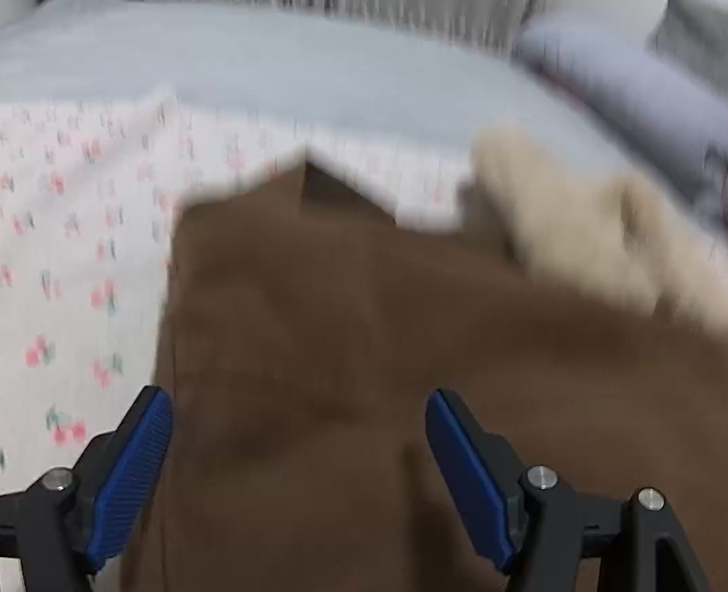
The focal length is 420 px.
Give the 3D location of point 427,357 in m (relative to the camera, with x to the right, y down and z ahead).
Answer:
(0.022, 0.021, 0.144)

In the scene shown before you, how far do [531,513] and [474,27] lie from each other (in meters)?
2.247

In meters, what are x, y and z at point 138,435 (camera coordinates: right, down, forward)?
(-0.049, 0.031, 0.080)

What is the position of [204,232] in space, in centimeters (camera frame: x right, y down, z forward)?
(-5.4, -2.2, 13.7)

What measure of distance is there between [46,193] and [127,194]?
0.167 ft

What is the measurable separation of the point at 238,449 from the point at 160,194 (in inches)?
6.20

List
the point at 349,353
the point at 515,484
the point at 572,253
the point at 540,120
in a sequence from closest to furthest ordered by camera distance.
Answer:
1. the point at 515,484
2. the point at 349,353
3. the point at 572,253
4. the point at 540,120

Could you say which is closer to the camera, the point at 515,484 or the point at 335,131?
the point at 515,484

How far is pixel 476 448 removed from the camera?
0.282 feet

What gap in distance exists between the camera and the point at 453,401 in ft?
0.342

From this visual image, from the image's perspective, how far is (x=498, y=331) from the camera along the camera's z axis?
6.23 inches

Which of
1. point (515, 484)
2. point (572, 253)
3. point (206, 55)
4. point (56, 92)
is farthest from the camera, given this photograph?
point (206, 55)

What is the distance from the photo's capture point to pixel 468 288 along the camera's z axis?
16.1cm

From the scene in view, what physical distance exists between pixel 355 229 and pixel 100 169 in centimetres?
16.4

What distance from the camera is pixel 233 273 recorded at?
13.1 centimetres

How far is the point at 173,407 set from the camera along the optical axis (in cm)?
10.3

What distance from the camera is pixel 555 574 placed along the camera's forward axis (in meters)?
0.051

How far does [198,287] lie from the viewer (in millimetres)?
125

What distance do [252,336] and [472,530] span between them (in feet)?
0.265

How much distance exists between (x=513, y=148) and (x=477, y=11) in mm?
2034

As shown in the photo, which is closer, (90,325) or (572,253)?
(90,325)

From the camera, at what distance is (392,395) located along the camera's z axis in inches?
5.17

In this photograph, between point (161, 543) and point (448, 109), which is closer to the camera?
point (161, 543)
